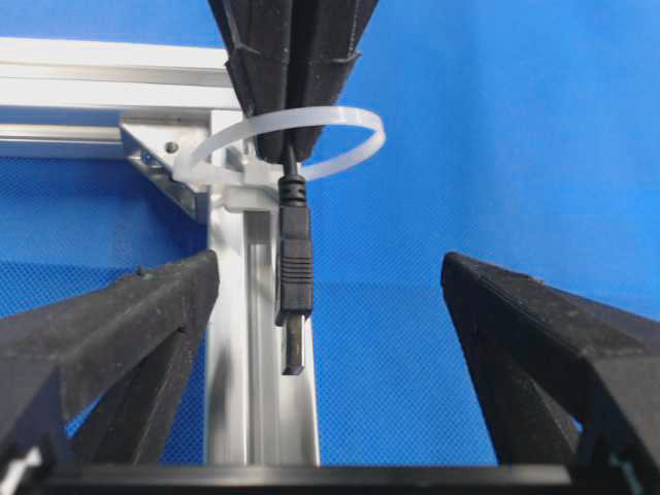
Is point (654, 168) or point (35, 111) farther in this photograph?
point (654, 168)

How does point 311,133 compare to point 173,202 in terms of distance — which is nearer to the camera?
point 311,133

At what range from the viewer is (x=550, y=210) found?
255 mm

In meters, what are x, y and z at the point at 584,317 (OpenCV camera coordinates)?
(0.041, 0.011, 0.102)

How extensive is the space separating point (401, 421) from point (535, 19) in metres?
0.211

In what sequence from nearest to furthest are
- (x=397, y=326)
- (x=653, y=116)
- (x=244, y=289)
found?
(x=244, y=289)
(x=397, y=326)
(x=653, y=116)

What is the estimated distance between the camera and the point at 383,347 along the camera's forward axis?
0.705ft

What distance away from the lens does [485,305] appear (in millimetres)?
126

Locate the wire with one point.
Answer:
(293, 271)

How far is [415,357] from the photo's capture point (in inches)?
8.45

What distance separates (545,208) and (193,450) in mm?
159

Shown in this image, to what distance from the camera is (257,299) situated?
195 millimetres

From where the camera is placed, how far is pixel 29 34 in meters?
0.257

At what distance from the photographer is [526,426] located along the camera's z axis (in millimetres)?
119

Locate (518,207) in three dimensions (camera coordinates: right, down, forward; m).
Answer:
(0.077, -0.014, 0.253)

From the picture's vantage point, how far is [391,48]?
0.940ft

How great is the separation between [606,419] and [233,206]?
0.138 m

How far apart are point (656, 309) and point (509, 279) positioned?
0.144 meters
